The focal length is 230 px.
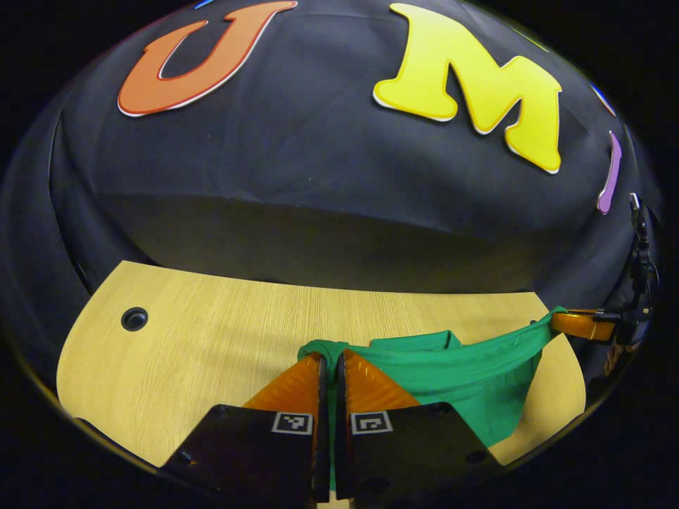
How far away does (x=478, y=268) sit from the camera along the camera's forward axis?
1.359 feet

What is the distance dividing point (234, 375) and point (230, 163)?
0.339 metres

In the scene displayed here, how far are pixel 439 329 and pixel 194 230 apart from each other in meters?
0.487

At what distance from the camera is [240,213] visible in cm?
31.2

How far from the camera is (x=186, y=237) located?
337mm

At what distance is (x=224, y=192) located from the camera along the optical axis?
0.945 feet

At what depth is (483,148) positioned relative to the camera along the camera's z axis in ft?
0.826

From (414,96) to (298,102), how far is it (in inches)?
6.13

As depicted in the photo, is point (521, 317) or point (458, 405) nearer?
point (458, 405)

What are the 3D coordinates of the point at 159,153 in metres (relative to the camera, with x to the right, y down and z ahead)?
(-0.275, -0.178, 0.229)

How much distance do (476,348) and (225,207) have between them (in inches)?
18.16

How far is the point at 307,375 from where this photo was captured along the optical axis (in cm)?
10.6

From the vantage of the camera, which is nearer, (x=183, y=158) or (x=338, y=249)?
(x=183, y=158)

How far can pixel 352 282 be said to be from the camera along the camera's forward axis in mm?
428

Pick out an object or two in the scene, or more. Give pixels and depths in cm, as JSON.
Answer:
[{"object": "wooden table", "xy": [204, 339], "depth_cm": 28.6}, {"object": "green polo shirt", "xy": [451, 367], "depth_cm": 25.5}]

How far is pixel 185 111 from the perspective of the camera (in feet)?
0.642

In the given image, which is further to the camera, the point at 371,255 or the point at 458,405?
the point at 371,255

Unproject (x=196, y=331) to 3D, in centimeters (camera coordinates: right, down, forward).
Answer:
(-23.1, 14.2, 29.4)
